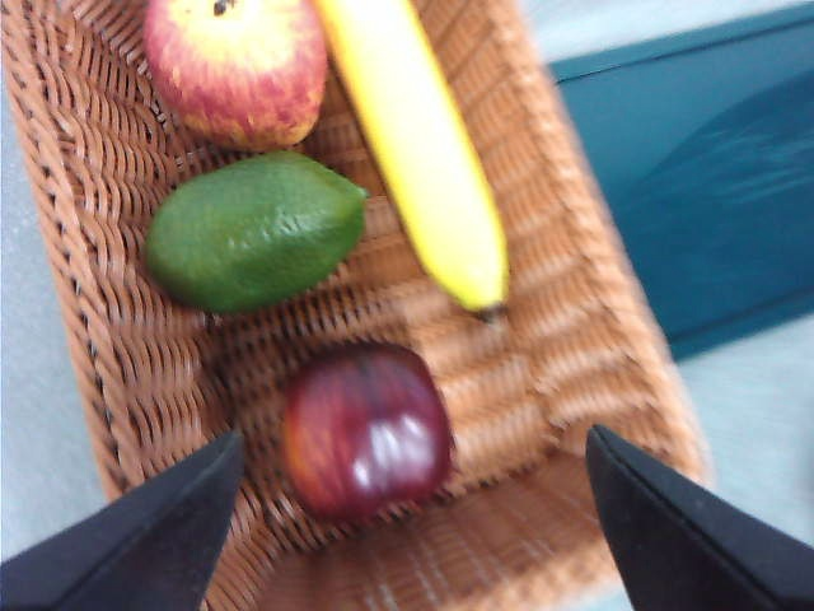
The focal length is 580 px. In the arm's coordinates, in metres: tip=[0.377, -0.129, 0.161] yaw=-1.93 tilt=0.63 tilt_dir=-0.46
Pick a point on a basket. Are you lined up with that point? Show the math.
Basket: at (171, 374)
Where the gripper would land if it went straight down: (404, 452)
Gap right in the picture: about -0.086 m
Gap up in the picture: about 0.030 m
Picture right, in the arm's axes = (cos(yaw), sin(yaw)) = (cos(-1.93), sin(-1.93)) = (-0.352, -0.936)
Picture up, in the arm's axes = (-sin(yaw), cos(yaw)) = (0.936, -0.352)
Move = gap right * picture right + gap up * picture up = -0.086 * (-0.352, -0.936) + 0.030 * (0.936, -0.352) = (0.058, 0.070) m
Goal = tip + move = (0.377, -0.129) + (0.058, 0.070) = (0.435, -0.059) m
Length of the move = sqrt(0.058^2 + 0.070^2) = 0.091 m
Lined up (within 0.02 m)? 0.091 >= 0.02, so no
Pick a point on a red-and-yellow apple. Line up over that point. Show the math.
Red-and-yellow apple: at (238, 66)
Where the gripper would land if it went straight down: (404, 452)
Gap right in the picture: about -0.060 m
Gap up in the picture: about 0.134 m
Picture right, in the arm's axes = (cos(yaw), sin(yaw)) = (cos(-1.93), sin(-1.93)) = (-0.352, -0.936)
Picture up, in the arm's axes = (-sin(yaw), cos(yaw)) = (0.936, -0.352)
Move = gap right * picture right + gap up * picture up = -0.060 * (-0.352, -0.936) + 0.134 * (0.936, -0.352) = (0.147, 0.009) m
Goal = tip + move = (0.377, -0.129) + (0.147, 0.009) = (0.524, -0.120) m
Length of the move = sqrt(0.147^2 + 0.009^2) = 0.147 m
Lined up already (within 0.02 m)? 0.147 >= 0.02, so no
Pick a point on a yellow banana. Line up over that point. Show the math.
Yellow banana: at (391, 75)
Where the gripper would land if it went straight down: (404, 452)
Gap right in the picture: about -0.005 m
Gap up in the picture: about 0.145 m
Picture right, in the arm's axes = (cos(yaw), sin(yaw)) = (cos(-1.93), sin(-1.93)) = (-0.352, -0.936)
Picture up, in the arm's axes = (-sin(yaw), cos(yaw)) = (0.936, -0.352)
Move = gap right * picture right + gap up * picture up = -0.005 * (-0.352, -0.936) + 0.145 * (0.936, -0.352) = (0.137, -0.046) m
Goal = tip + move = (0.377, -0.129) + (0.137, -0.046) = (0.514, -0.175) m
Length of the move = sqrt(0.137^2 + (-0.046)^2) = 0.145 m
Lined up already (within 0.02 m)? 0.145 >= 0.02, so no
